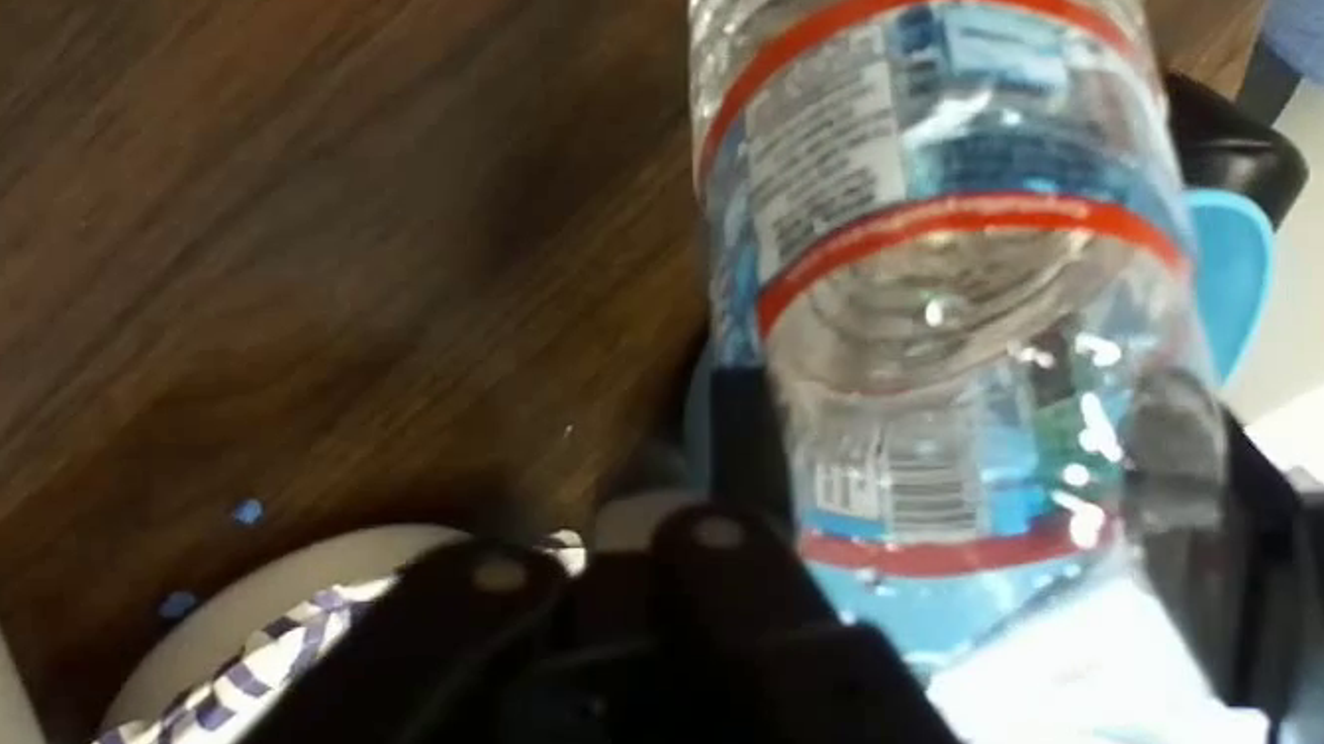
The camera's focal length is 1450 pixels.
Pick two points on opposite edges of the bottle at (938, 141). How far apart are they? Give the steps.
True span ≈ 5.8 cm
Endpoints: (699, 186), (1162, 100)
Span in pixels = √((1162 − 699)² + (186 − 100)²) = 471 px
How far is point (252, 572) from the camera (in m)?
0.323
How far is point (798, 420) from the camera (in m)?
0.156
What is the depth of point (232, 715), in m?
0.280
